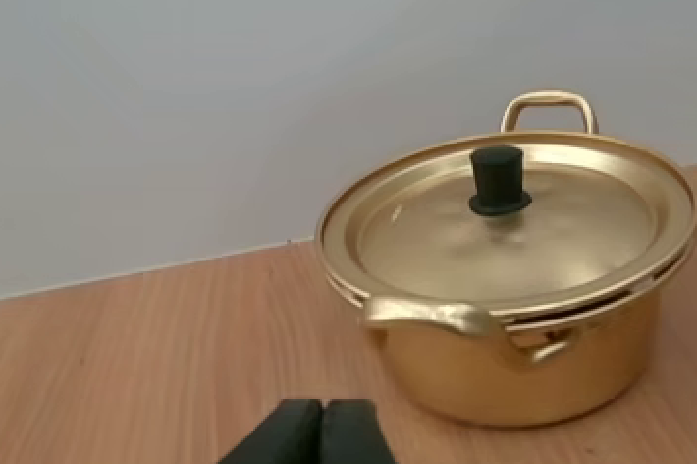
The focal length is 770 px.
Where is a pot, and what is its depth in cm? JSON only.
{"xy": [505, 260], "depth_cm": 30.6}
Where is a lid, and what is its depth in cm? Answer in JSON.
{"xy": [519, 223], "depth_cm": 32.7}
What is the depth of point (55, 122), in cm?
45.0
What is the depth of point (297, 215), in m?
0.50
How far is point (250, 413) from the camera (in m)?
0.36
